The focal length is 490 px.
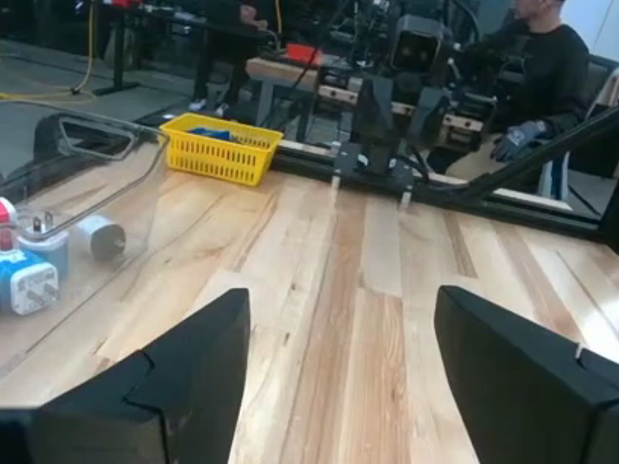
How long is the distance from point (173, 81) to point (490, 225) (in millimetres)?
4858

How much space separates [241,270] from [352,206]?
25.4 centimetres

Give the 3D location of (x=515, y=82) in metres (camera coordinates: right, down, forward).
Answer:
(0.716, -0.521, 1.701)

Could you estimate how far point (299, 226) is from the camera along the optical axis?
23.01 inches

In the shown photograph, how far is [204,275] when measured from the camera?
0.445 meters

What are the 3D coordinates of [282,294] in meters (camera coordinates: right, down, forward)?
(-0.024, 0.056, 0.441)

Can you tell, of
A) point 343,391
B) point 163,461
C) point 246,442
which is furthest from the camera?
point 343,391

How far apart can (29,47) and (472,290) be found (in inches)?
219.26

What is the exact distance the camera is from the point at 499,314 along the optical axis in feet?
0.293

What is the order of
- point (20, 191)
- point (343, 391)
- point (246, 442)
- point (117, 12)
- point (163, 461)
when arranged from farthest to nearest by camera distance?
1. point (117, 12)
2. point (20, 191)
3. point (343, 391)
4. point (246, 442)
5. point (163, 461)

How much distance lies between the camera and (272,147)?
683mm

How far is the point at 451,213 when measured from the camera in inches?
28.92

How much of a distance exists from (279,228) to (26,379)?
0.319 m

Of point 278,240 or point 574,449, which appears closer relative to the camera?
point 574,449

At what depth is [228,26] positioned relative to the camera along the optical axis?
3827 mm

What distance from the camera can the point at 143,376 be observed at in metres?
0.065

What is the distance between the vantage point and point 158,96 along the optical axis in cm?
475.3

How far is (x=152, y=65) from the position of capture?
4.762 meters

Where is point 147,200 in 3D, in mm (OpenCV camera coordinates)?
(-145, -28, 438)

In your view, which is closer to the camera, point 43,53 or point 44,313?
point 44,313

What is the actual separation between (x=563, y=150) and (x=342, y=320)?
0.452m

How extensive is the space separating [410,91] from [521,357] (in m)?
0.468
